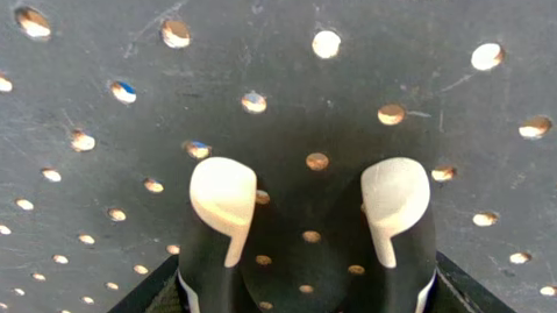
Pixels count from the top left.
Q1. Pixel (365, 184): more than 10 centimetres from the lens or not? (yes/no)
A1. No.

Q2. Pixel (276, 176): more than 5 centimetres from the lens or not? (yes/no)
A2. Yes.

Q3. Pixel (342, 243): more than 20 centimetres from the lens or not? (yes/no)
A3. No.

Q4. Pixel (364, 70): more than 20 centimetres from the lens or not? (yes/no)
A4. No.

Q5. Pixel (481, 183): more than 4 centimetres from the lens or not? (yes/no)
A5. Yes.

Q6. Pixel (286, 0): more than 3 centimetres from the lens or not? (yes/no)
A6. Yes.

Q7. Does pixel (179, 120) fall at a range of less than 20 centimetres from the camera? (yes/no)
A7. Yes.

